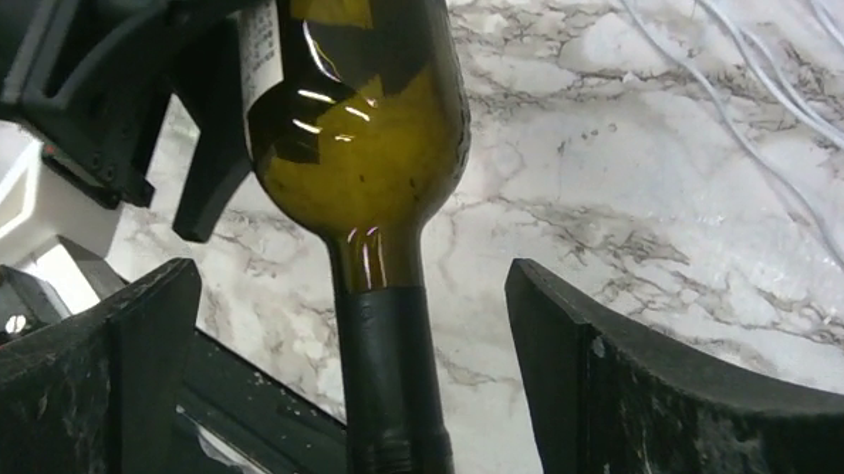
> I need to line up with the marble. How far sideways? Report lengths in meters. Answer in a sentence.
That's 0.165 meters to the right.
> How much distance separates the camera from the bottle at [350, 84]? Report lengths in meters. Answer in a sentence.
It's roughly 0.177 meters from the lens.
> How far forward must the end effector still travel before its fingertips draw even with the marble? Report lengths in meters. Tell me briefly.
0.187 meters along the approach axis.
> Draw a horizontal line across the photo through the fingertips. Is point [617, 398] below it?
Yes.
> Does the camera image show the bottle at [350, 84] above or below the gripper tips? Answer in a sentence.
In the camera image, the bottle at [350, 84] is above the gripper tips.
